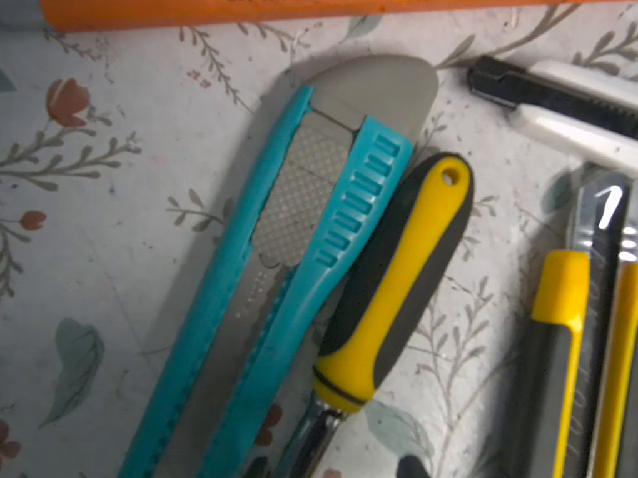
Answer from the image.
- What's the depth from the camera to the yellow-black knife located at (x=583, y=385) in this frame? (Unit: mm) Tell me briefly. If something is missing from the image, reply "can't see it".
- Somewhere near 110 millimeters.
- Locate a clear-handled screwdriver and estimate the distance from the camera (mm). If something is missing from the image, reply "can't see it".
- can't see it
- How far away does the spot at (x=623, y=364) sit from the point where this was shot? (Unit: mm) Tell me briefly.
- Looks like 108 millimeters.
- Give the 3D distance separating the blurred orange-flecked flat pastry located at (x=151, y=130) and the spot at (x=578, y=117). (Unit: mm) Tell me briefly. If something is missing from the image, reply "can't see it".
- can't see it
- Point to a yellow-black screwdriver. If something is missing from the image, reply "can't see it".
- (x=396, y=267)
